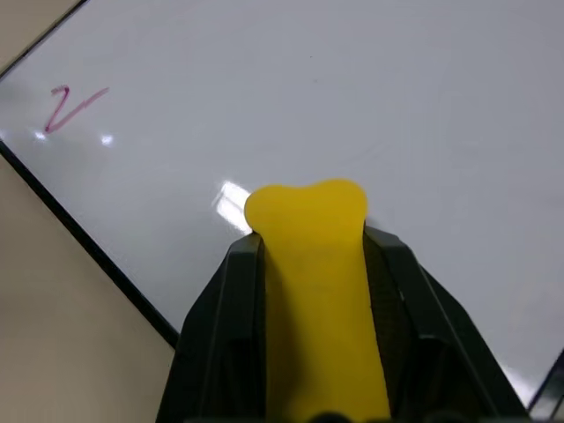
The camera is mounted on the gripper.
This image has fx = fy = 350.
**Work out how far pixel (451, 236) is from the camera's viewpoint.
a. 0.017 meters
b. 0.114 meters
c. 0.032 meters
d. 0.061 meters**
b.

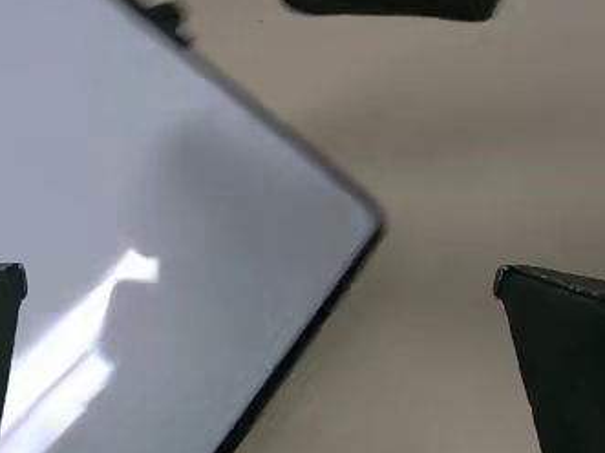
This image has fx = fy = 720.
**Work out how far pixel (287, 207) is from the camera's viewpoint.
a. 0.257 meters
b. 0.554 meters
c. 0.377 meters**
a.

